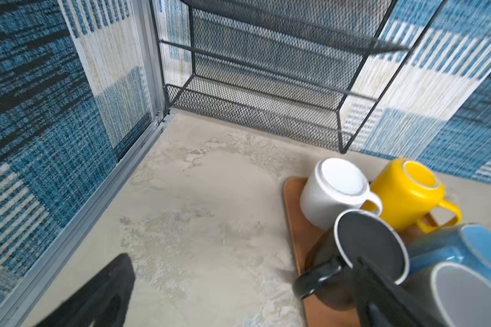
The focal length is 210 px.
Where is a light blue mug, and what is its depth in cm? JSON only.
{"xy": [465, 244], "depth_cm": 24.1}
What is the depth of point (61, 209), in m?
0.33
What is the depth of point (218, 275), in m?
0.28
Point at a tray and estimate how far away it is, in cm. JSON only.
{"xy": [333, 325], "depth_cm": 25.9}
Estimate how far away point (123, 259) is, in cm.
8.6
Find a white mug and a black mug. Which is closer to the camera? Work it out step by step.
White mug: at (337, 187), depth ~ 30.3 cm
Black mug: at (360, 235), depth ~ 24.4 cm
Compare the depths: 24.4 < 30.3
Answer: black mug
